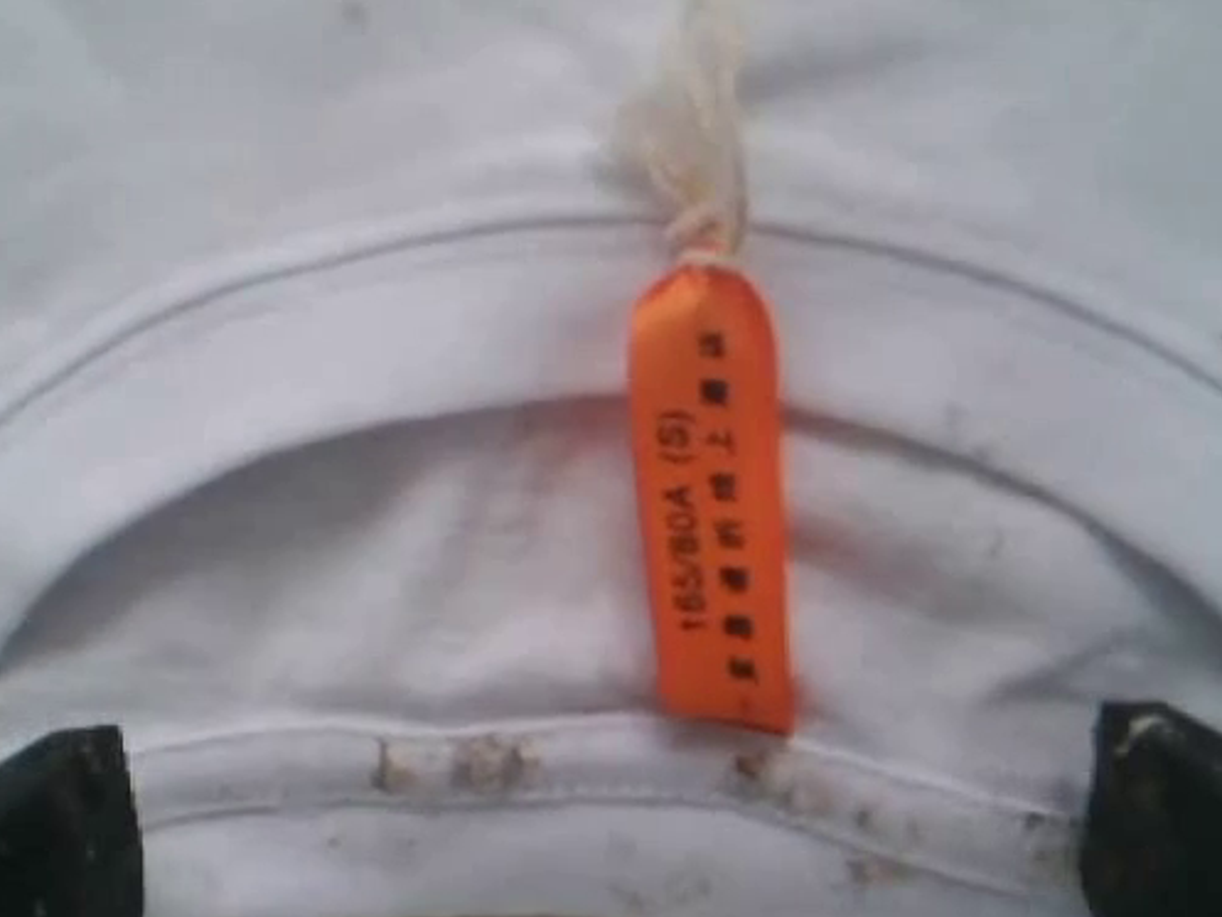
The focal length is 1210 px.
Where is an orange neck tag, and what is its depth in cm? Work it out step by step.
Location: (704, 345)
Edges: (697, 265), (720, 720)
Apparent size = sqrt((720 - 697)^2 + (720 - 265)^2) = 456 px
Physical size: about 4.8 cm
Distance from the camera = focal length * physical size / apparent size = 1210 * 4.8 / 456 = 12.7 cm
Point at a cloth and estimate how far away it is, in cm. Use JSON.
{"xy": [234, 264], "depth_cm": 12.6}
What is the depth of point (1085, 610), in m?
0.127
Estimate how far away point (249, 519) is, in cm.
13.2
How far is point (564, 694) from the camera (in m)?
0.133
